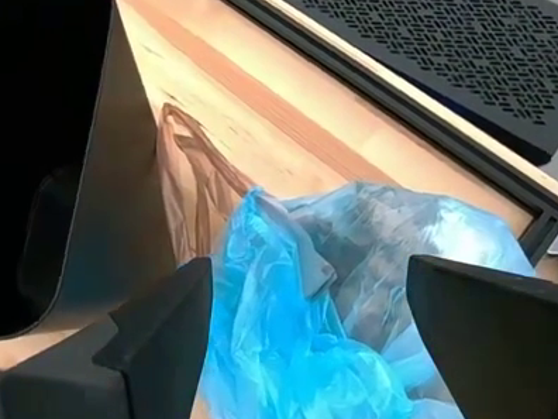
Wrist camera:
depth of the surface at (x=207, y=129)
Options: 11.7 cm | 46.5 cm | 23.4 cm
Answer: 46.5 cm
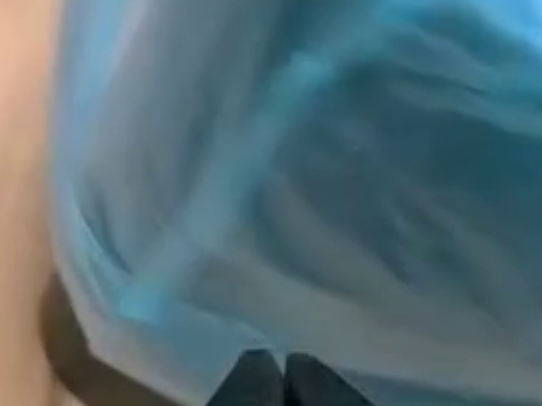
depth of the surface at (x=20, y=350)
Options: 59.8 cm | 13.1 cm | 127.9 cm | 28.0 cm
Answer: 28.0 cm
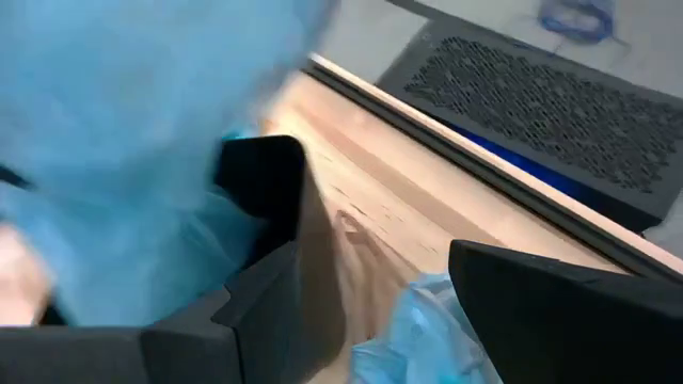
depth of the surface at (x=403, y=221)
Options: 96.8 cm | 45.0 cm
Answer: 45.0 cm
